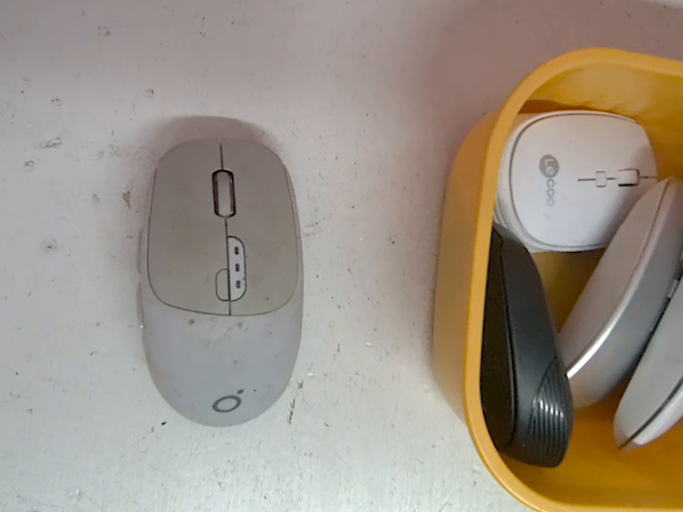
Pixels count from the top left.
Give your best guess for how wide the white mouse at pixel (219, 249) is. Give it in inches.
2.4 inches
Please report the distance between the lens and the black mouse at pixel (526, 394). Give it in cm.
23.2 centimetres
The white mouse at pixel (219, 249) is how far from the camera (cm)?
23.0 centimetres
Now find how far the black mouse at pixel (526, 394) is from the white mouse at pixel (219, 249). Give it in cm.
12.6 centimetres
